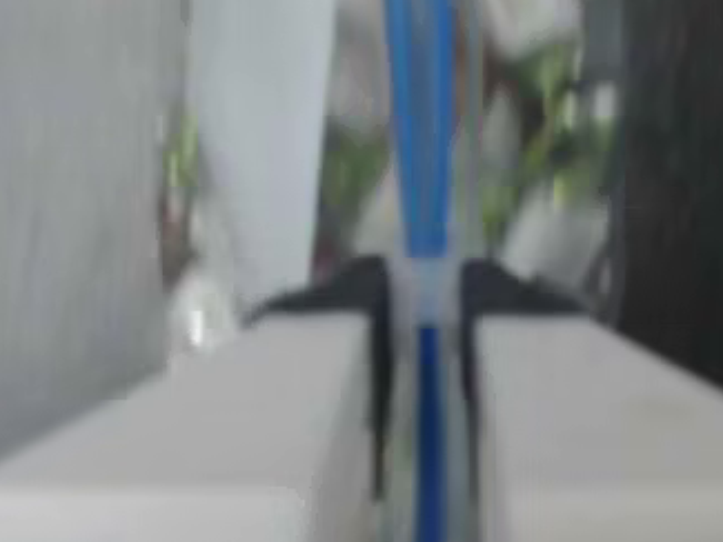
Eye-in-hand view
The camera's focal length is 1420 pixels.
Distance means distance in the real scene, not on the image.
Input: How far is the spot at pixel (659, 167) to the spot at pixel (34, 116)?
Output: 12.4 centimeters
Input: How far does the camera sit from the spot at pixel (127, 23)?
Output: 27.3 centimeters
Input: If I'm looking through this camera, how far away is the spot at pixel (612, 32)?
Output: 28.1 centimeters
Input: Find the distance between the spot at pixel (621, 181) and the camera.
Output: 28.3 centimeters
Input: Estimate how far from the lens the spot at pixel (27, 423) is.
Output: 27.9 centimeters
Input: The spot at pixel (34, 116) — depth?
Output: 27.4 centimeters
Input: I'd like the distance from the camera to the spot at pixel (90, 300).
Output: 27.7 centimeters
